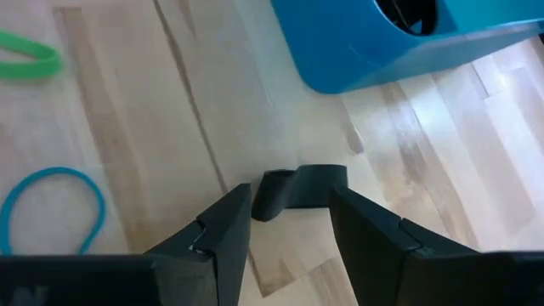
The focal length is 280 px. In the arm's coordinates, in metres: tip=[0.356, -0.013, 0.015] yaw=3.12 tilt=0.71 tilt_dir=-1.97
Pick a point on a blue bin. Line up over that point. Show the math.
Blue bin: at (354, 52)
Where the gripper would land: (288, 200)
Error right in the image: about 0.023 m
Error up in the image: about 0.062 m
Image right, in the arm's axes = (cos(yaw), sin(yaw)) = (cos(3.12), sin(3.12)) = (-1.000, 0.022)
Image up, in the arm's axes = (-sin(yaw), cos(yaw)) = (-0.022, -1.000)
Move = error right * image right + error up * image up = 0.023 * (-1.000, 0.022) + 0.062 * (-0.022, -1.000) = (-0.024, -0.061) m
Goal = tip + move = (0.356, -0.013) + (-0.024, -0.061) = (0.332, -0.074) m
Length of the move = sqrt((-0.024)^2 + (-0.061)^2) = 0.066 m
Lined up already (within 0.02 m)? 0.066 >= 0.02, so no
